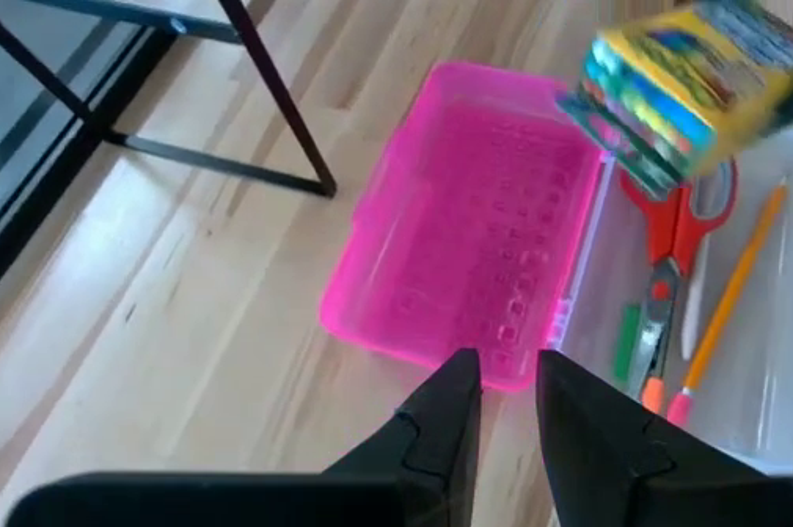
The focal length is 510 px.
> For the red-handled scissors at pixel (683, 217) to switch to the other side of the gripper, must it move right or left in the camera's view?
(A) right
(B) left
(B) left
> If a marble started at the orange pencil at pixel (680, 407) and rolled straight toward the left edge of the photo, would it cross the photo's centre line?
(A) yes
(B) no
(A) yes
